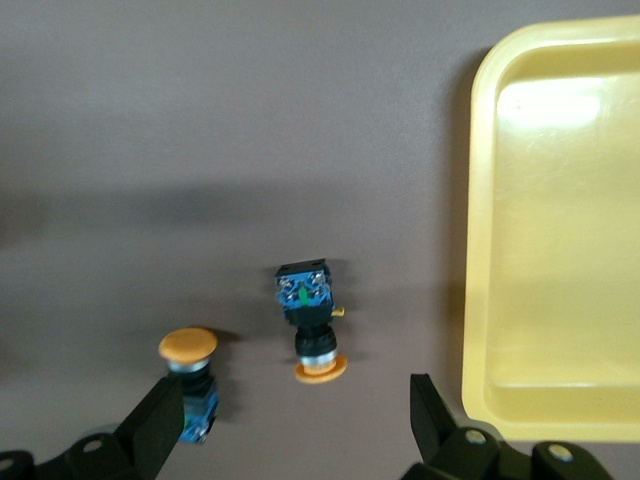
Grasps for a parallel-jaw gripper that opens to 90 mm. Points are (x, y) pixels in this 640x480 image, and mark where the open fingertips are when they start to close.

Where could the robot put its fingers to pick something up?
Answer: [[276, 320], [359, 307]]

